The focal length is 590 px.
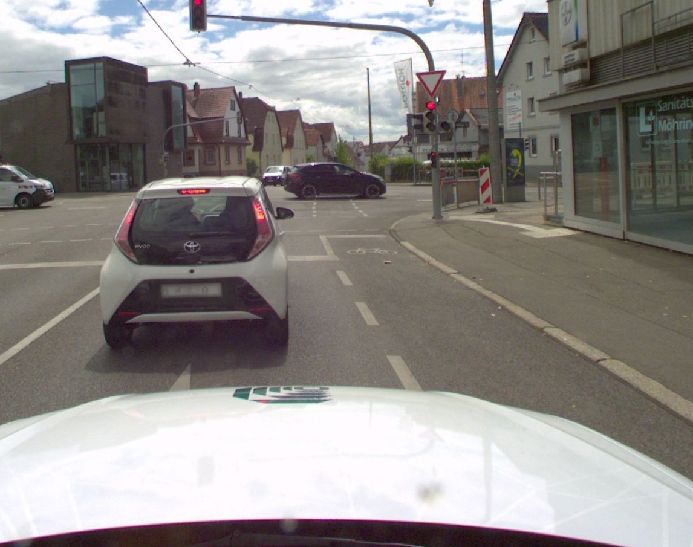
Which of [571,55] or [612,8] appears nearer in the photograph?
[612,8]

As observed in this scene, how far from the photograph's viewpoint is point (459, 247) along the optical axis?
10639 mm

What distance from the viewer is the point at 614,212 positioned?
1062 centimetres

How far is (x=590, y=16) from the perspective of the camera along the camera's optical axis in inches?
398

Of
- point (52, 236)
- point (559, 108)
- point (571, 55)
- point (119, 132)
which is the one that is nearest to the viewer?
point (571, 55)

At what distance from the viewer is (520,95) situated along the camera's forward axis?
4769cm

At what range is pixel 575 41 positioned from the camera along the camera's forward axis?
10.3 meters

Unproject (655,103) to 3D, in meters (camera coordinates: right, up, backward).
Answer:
(4.49, 2.51, -8.96)

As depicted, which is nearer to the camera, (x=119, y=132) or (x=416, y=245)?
(x=416, y=245)

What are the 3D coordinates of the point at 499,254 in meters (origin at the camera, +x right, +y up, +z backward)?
(2.37, 0.37, -9.83)

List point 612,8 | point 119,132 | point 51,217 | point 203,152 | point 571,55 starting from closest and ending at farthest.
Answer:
point 612,8 < point 571,55 < point 51,217 < point 119,132 < point 203,152

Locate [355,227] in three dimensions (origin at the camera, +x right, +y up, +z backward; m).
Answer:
(0.14, 1.20, -15.01)

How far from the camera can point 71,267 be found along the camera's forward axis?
29.9ft

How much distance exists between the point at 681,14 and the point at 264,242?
670cm

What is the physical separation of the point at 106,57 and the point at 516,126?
32.8 m

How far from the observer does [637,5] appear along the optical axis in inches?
346

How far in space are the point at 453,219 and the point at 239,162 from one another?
174 feet

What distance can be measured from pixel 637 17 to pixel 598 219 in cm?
351

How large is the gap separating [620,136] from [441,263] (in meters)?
3.70

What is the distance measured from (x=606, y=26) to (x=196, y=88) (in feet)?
193

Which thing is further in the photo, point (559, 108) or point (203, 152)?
point (203, 152)

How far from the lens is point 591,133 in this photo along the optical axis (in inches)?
431

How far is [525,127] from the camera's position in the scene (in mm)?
47711
